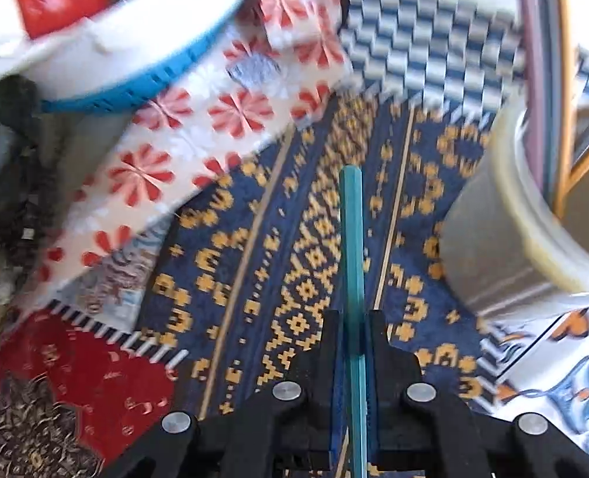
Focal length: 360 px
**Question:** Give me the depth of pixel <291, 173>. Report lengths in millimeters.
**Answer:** 209 mm.

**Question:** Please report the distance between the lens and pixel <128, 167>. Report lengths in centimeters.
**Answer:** 19.5 cm.

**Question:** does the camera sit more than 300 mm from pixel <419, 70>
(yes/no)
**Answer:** No.

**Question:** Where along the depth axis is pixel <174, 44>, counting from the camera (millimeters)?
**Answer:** 172 mm.

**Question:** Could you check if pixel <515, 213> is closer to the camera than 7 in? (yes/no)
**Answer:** Yes.

